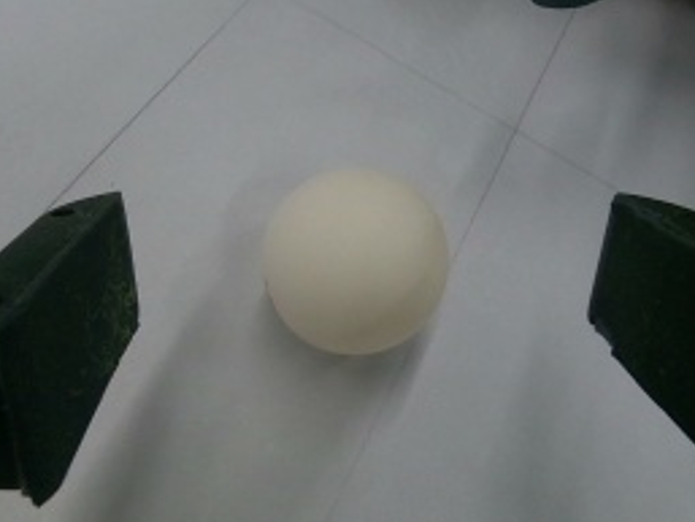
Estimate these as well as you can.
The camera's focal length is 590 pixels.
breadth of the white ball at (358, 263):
38 millimeters
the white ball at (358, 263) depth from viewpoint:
110 millimeters
